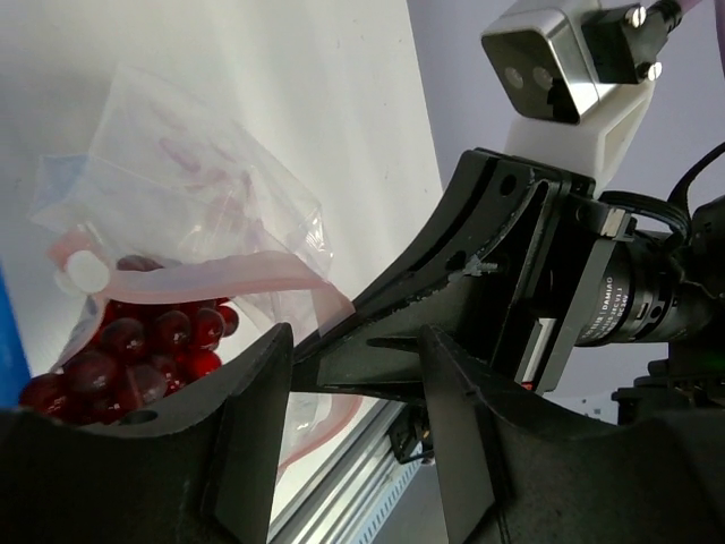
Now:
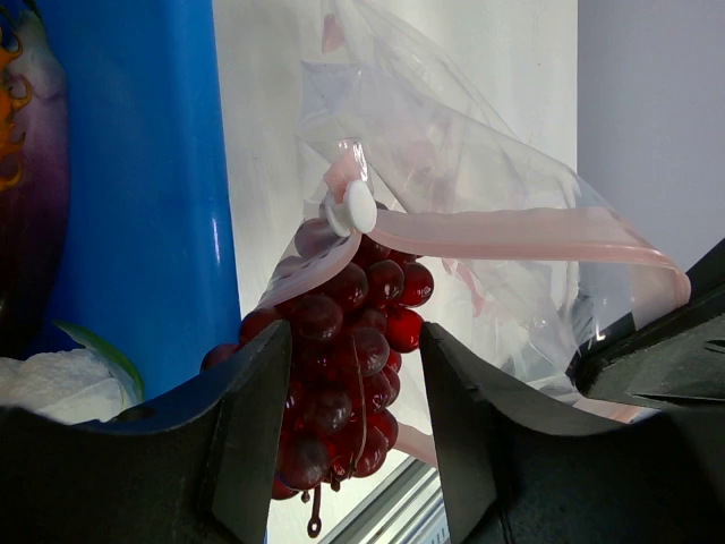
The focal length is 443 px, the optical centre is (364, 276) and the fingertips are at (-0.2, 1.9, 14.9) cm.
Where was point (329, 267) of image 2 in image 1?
[91, 326]
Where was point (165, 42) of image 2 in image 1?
out of view
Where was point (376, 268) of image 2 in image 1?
[162, 319]
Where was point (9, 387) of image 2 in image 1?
out of view
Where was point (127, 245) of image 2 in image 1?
out of view
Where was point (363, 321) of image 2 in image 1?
[146, 365]
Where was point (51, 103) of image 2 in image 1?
out of view
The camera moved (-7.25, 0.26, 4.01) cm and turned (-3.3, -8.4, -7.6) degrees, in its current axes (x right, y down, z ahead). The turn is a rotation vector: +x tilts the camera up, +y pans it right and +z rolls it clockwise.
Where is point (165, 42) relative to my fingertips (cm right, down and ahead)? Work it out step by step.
Same point in image 1: out of view, so can't triangulate
Estimated depth ≈ 15.3 cm
Right of the camera = (x − centre x) × depth / focal length = (165 − 364) × 15.3 / 443 = -6.9 cm
Down from the camera = (y − centre y) × depth / focal length = (42 − 276) × 15.3 / 443 = -8.1 cm
Offset = (right, down, depth) − fingertips = (-6.9, -8.1, 15.3) − (-0.2, 1.9, 14.9) = (-6.7, -10.0, 0.4) cm
Would the fingertips close on that exact spot? no
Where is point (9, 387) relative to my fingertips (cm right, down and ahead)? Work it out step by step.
Same point in image 1: out of view, so can't triangulate
Estimated depth ≈ 15.9 cm
Right of the camera ≈ -12.9 cm
Down from the camera ≈ 4.0 cm
Offset = (right, down, depth) − fingertips = (-12.9, 4.0, 15.9) − (-0.2, 1.9, 14.9) = (-12.7, 2.1, 1.0) cm
Would the fingertips close on that exact spot? no
